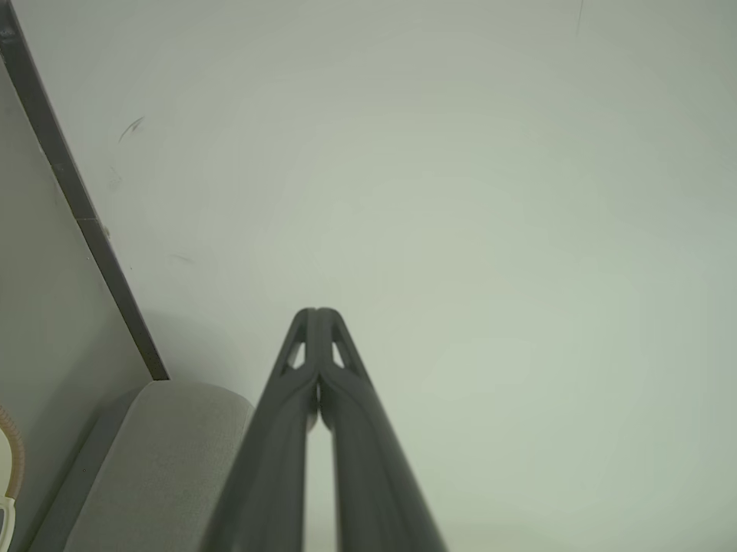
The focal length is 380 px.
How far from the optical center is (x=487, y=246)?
0.500 metres

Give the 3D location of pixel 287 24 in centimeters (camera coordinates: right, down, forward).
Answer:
(-8.5, -26.4, 38.8)

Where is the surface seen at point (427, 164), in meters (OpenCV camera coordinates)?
(0.066, -0.128, 0.445)

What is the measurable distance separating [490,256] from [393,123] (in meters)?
0.211

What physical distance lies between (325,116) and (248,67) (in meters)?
0.100

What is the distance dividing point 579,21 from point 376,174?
9.74 inches

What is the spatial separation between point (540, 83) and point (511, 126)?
0.157 ft

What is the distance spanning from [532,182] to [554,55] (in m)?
0.129

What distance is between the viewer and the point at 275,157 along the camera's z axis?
0.453 meters

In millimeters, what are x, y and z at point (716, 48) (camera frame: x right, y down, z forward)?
(359, -236, 410)

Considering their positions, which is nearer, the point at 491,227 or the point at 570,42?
the point at 570,42

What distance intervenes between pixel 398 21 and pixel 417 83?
0.205 ft

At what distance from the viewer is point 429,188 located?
18.05 inches

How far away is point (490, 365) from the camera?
61.1 centimetres

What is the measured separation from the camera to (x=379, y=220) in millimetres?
486

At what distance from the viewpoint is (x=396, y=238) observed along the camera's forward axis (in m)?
0.498

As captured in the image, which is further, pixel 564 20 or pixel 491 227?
pixel 491 227

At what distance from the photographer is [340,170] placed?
1.491 ft

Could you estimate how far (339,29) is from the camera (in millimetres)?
390

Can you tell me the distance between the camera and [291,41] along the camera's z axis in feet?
1.292
